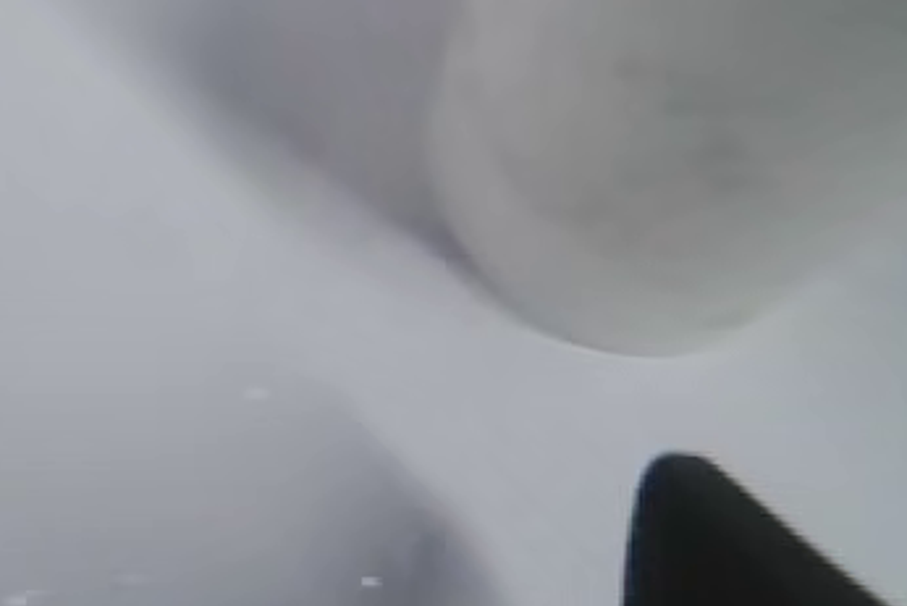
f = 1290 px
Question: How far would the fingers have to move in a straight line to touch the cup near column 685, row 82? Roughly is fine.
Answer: Roughly 5 cm.

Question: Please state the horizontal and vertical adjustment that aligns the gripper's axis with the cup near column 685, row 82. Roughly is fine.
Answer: Right by 4 cm, then up by 4 cm.

